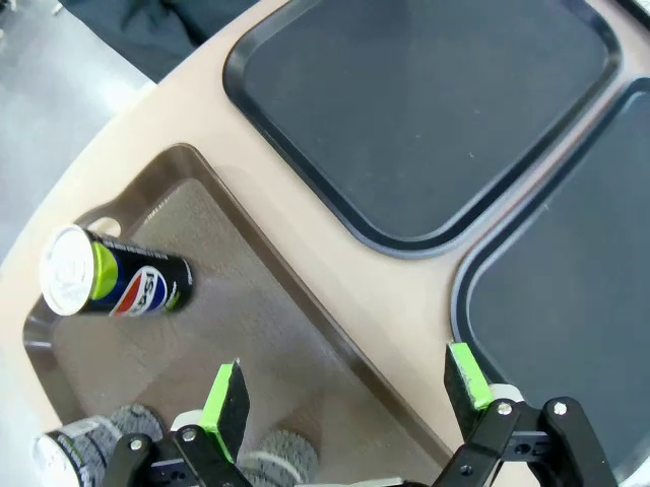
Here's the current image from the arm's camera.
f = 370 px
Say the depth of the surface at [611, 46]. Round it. 24 cm
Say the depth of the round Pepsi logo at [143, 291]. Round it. 21 cm
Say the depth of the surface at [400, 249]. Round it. 26 cm
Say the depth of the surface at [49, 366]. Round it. 29 cm
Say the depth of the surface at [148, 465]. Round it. 8 cm
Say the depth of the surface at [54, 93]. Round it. 120 cm
